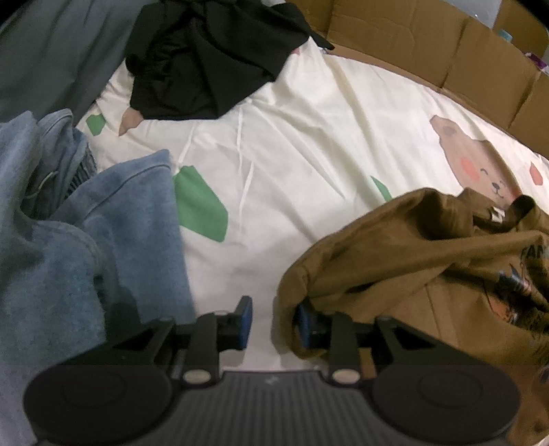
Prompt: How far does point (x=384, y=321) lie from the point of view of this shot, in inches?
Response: Point (x=384, y=321) sits about 3.4 inches away.

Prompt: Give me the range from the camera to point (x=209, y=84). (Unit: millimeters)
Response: It's about 245 millimeters away.

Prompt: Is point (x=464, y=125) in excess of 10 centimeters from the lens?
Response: Yes

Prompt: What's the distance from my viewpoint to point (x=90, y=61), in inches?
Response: The camera is 8.3 inches from point (x=90, y=61).

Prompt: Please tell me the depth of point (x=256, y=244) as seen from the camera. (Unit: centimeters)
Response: Depth: 19.6 centimeters.

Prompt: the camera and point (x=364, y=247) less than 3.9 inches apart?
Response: No

